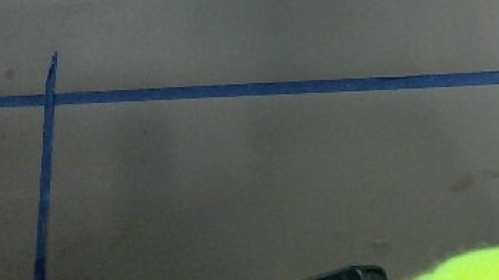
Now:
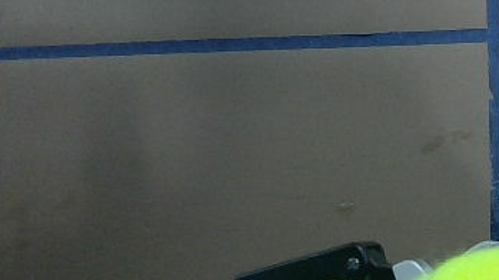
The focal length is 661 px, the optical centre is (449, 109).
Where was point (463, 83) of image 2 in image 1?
[492, 123]
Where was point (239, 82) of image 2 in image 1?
[279, 123]
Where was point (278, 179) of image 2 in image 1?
[316, 216]
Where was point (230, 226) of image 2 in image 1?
[272, 261]
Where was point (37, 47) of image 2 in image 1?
[94, 92]
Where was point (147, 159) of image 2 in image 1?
[195, 197]
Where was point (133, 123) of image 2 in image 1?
[181, 163]
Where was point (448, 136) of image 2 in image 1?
[478, 175]
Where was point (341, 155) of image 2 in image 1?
[375, 193]
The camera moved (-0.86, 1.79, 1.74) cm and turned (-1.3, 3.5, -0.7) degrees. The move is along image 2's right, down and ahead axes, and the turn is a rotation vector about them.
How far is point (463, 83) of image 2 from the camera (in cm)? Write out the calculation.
In image 1: (492, 123)
Lens distortion: small
With the camera's turn undone = (492, 123) rotated by (1.3, -3.5, 0.7) degrees = (451, 108)
Disparity in y = 108 − 83 = 25 px
Pixels from centre = 108 − 109 = -1 px
Depth = (focal length × move down − pixels from centre × move ahead) / disparity = (661 × 1.79 − (-1) × 1.74) / 25 = (1183.19 − (-1.74)) / 25 = 1184.93 / 25 = 47.4 cm
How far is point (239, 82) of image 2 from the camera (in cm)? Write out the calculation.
In image 1: (279, 123)
Lens distortion: small
With the camera's turn undone = (279, 123) rotated by (1.3, -3.5, 0.7) degrees = (235, 106)
Disparity in y = 106 − 82 = 24 px
Pixels from centre = 106 − 109 = -3 px
Depth = (focal length × move down − pixels from centre × move ahead) / disparity = (661 × 1.79 − (-3) × 1.74) / 24 = (1183.19 − (-5.22)) / 24 = 1188.41 / 24 = 49.5 cm
